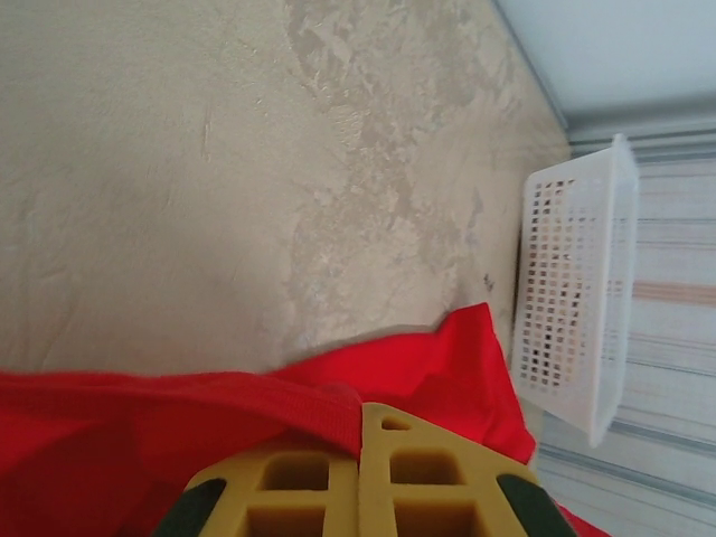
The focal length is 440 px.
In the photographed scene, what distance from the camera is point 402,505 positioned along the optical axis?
58mm

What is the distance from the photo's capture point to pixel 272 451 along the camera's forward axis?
0.072 metres

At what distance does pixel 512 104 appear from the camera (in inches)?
19.66

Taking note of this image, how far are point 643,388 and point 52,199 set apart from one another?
82.4cm

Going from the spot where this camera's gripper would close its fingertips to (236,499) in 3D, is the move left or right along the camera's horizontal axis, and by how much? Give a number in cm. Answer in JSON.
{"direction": "left", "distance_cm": 1.7}

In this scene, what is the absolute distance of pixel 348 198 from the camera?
10.76 inches

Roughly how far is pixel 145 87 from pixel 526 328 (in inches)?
19.13

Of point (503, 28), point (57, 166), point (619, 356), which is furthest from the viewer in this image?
point (619, 356)

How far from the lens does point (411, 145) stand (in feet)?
1.078

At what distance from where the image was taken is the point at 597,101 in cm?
77.4

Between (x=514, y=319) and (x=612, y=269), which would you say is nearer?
(x=514, y=319)

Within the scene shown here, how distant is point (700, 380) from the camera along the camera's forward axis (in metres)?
0.659

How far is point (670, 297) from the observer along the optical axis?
0.694 metres

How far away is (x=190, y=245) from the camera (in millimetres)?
189

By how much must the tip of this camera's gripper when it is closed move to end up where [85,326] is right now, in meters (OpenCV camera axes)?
(-0.098, -0.012, 0.063)

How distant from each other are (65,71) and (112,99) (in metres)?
0.016

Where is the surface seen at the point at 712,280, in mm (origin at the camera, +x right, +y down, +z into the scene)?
(555, 23, 667)

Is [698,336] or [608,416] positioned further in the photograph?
[698,336]

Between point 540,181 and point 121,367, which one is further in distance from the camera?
point 540,181

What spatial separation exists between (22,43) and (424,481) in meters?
0.171

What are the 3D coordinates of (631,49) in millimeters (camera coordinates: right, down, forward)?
(399, -310, 619)

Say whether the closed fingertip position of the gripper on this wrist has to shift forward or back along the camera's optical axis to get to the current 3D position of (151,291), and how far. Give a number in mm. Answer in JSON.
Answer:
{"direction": "forward", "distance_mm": 82}

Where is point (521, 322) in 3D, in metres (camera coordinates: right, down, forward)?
(0.207, 0.070, 0.534)

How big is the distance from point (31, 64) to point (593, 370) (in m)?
0.514

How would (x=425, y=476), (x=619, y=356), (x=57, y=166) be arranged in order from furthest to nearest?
1. (x=619, y=356)
2. (x=57, y=166)
3. (x=425, y=476)

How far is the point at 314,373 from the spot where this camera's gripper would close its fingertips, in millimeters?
160

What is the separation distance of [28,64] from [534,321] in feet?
1.694
